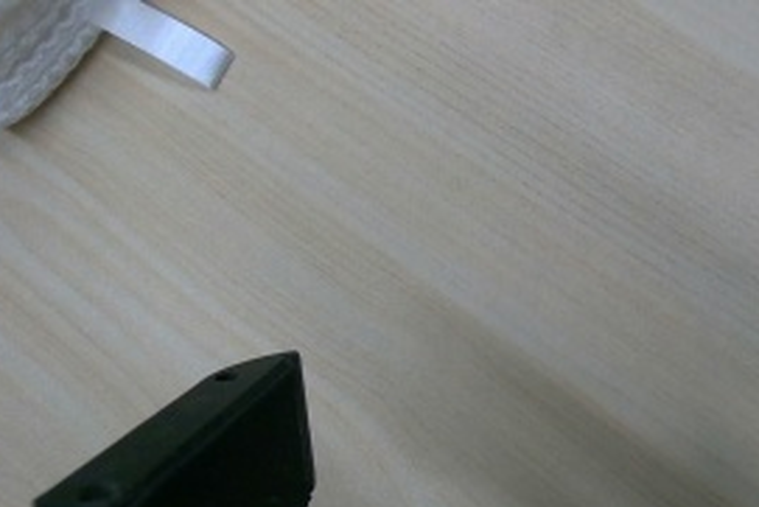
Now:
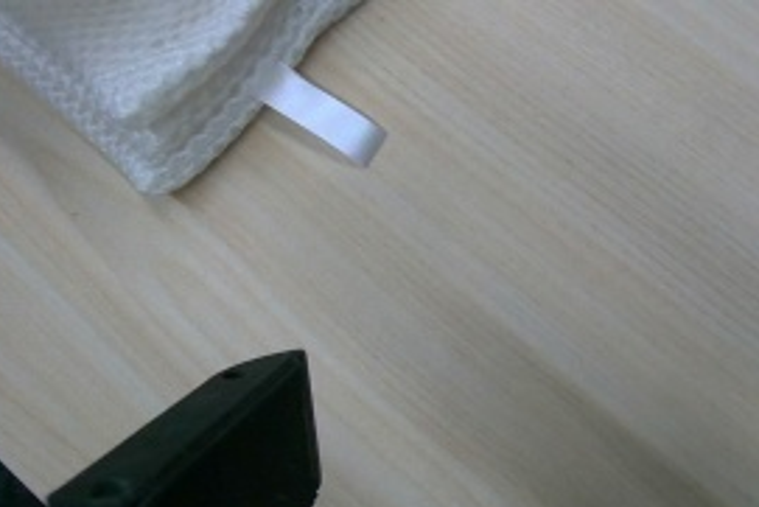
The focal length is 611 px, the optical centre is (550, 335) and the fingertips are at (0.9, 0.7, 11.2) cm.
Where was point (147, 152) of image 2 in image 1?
out of view
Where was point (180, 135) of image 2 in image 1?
[5, 62]
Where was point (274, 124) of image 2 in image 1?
[116, 52]
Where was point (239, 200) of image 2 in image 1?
[84, 132]
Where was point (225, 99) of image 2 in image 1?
[54, 23]
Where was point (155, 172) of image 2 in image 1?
out of view
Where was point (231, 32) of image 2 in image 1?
out of view
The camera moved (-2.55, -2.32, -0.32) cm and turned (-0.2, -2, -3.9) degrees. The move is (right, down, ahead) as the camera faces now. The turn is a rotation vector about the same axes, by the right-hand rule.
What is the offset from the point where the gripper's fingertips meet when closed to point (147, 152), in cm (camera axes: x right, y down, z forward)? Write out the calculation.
Match in image 1: out of view, so can't triangulate
Estimated depth ≈ 14.6 cm
Right of the camera ≈ -9.8 cm
Down from the camera ≈ -4.4 cm
From the fingertips = (right, down, depth) - fingertips = (-9.8, -4.4, 14.6) - (0.9, 0.7, 11.2) = (-10.7, -5.1, 3.4) cm
Would closing now pinch that exact spot? no
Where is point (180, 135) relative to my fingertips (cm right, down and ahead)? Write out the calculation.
Match in image 1: (5, 62)
Lens distortion: small
With the camera's turn undone = (5, 62) rotated by (0.2, 2, 3.9) degrees = (60, 33)
Disparity in x = 60 - 180 = -120 px
Pixels from centre = 60 - 550 = -490 px
Depth = (focal length · move right - pixels from centre · move ahead) / disparity = (611 · (-2.55) - (-490) · (-0.32)) / (-120) = (-1558.05 - 156.8) / (-120) = -1714.85 / (-120) = 14.3 cm
Right of the camera = (x - centre x) · depth / focal length = (180 - 550) · 14.3 / 611 = -8.7 cm
Down from the camera = (y - centre y) · depth / focal length = (135 - 335) · 14.3 / 611 = -4.7 cm
From the fingertips = (right, down, depth) - fingertips = (-8.7, -4.7, 14.3) - (0.9, 0.7, 11.2) = (-9.6, -5.4, 3.1) cm
Would closing now pinch that exact spot? no
